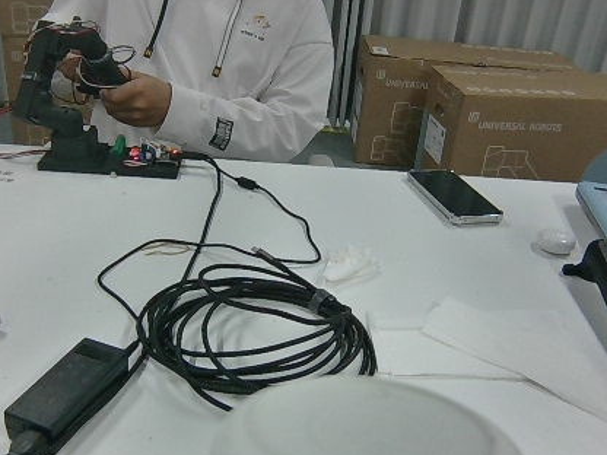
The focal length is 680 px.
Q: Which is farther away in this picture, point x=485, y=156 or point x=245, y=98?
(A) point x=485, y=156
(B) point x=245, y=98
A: A
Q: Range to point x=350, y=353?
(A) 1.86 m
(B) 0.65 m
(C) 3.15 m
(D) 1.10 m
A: B
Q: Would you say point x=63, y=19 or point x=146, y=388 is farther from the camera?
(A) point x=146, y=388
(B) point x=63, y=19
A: B
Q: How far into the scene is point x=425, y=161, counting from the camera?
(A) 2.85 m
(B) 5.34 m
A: A
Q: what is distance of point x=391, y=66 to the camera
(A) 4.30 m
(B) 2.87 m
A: B
